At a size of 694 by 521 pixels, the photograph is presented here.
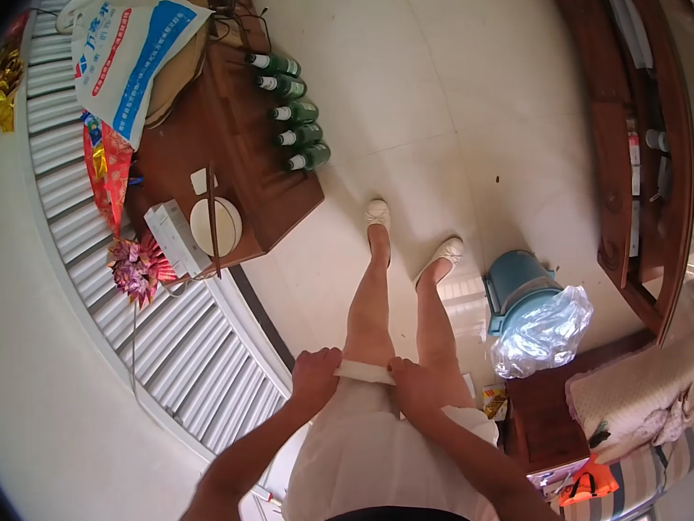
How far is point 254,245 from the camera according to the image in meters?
0.60

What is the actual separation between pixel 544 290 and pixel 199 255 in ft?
3.00

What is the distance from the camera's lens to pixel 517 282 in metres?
0.86

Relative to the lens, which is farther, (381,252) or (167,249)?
(381,252)

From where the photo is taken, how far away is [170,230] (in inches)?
23.10

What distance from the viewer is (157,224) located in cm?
59.3

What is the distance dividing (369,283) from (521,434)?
0.91 meters

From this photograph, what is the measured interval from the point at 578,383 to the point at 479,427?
0.93 meters

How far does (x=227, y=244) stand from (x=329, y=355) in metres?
0.29

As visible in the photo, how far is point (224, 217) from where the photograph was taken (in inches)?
20.65

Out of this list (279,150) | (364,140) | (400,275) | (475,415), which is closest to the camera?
(475,415)

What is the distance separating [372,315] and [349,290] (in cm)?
40.9

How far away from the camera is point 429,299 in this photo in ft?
2.80

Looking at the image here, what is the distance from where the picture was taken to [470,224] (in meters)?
0.91

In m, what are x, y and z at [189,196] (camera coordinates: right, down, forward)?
(-0.392, -0.156, 0.620)

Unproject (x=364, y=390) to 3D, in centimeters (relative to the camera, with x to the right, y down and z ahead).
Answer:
(2.8, 23.3, 47.8)

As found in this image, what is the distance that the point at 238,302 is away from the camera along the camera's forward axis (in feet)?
3.68

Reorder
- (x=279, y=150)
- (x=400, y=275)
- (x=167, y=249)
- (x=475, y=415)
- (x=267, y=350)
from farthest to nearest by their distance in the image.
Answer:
(x=267, y=350), (x=400, y=275), (x=279, y=150), (x=167, y=249), (x=475, y=415)

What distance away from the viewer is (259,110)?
645mm

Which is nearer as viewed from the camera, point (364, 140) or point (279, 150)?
point (279, 150)

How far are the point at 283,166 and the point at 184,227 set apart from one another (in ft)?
0.97

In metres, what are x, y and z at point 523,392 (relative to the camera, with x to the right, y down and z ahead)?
(0.789, 0.606, 1.022)

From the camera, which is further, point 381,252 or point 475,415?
point 381,252
